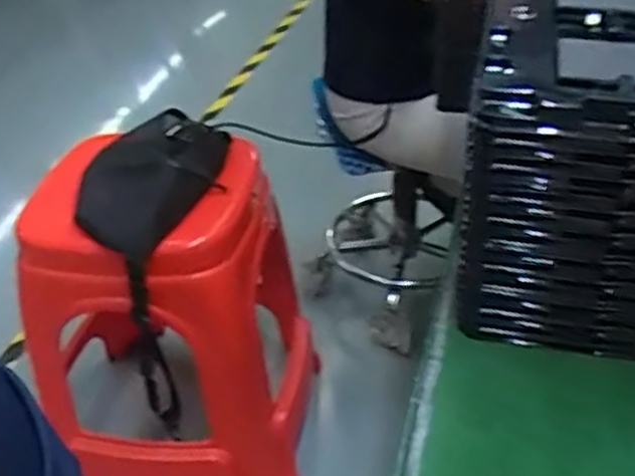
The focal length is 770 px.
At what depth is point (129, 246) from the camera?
2.999ft

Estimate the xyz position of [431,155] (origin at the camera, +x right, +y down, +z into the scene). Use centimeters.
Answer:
(16.9, -12.3, 113.5)

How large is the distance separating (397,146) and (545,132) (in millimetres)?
861

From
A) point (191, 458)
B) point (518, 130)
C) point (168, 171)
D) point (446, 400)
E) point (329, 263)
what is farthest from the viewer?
point (329, 263)

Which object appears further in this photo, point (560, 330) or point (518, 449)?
point (560, 330)

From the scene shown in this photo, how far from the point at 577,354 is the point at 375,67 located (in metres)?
0.798

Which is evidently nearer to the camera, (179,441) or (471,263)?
(471,263)

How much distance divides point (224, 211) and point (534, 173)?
2.359 feet

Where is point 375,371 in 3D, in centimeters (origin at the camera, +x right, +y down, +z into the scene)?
(11.0, 25.2, 144.9)

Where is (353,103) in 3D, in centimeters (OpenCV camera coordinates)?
(5.5, -20.7, 118.0)

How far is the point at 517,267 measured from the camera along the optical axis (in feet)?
1.185

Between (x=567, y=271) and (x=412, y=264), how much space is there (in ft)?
3.996

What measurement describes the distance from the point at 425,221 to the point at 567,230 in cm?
127.5

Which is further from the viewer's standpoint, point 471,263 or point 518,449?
point 471,263

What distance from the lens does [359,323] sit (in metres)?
1.487

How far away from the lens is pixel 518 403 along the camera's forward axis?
13.85 inches

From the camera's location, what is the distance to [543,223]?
0.342 m

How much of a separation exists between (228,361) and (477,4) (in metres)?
0.658

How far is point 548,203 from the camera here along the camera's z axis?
334mm

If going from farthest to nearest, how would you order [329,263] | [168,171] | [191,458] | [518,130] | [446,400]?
1. [329,263]
2. [191,458]
3. [168,171]
4. [446,400]
5. [518,130]

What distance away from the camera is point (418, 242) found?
61.74 inches

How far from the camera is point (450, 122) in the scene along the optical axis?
3.437 feet

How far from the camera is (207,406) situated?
1.040 metres
